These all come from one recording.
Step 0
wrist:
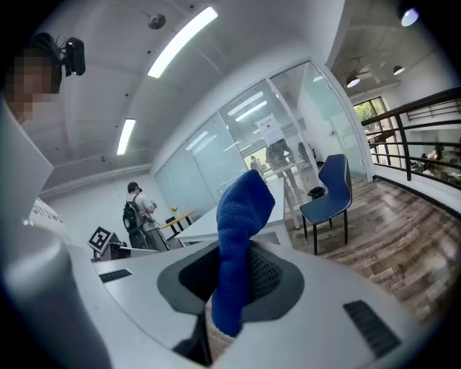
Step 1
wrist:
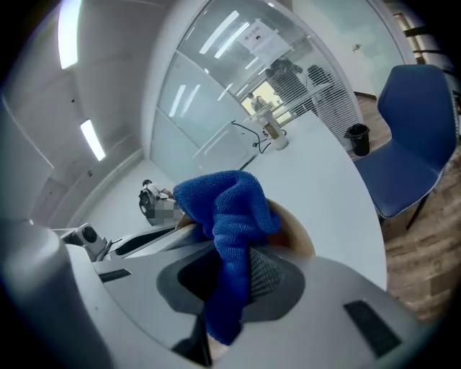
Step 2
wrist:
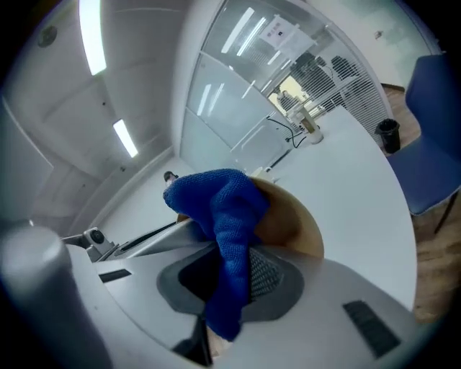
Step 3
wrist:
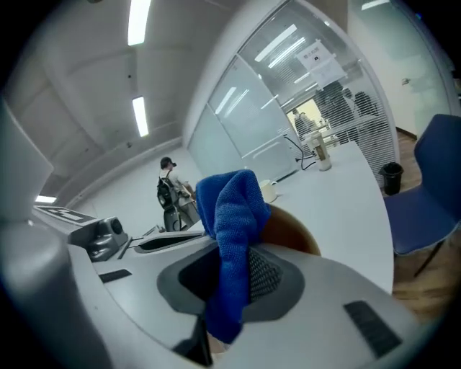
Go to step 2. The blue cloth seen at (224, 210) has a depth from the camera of 0.09 metres.
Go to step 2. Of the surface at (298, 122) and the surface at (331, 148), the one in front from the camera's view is the surface at (331, 148).
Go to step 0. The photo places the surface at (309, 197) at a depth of 1.64 metres.
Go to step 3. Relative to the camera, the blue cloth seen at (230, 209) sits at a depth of 0.09 metres.
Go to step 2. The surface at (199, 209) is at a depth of 0.09 metres.
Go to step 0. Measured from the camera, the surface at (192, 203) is 2.75 metres away.
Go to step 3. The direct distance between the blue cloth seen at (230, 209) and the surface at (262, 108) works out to 1.58 metres.
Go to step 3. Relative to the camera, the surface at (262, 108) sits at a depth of 1.23 metres.
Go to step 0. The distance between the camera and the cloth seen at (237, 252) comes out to 0.08 metres.
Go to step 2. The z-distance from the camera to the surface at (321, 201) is 0.21 metres.
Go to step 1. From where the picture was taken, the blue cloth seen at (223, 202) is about 0.09 metres away.
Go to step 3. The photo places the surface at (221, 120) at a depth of 1.81 metres.
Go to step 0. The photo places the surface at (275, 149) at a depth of 1.71 metres.
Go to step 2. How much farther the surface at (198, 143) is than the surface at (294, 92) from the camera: 1.48 metres.
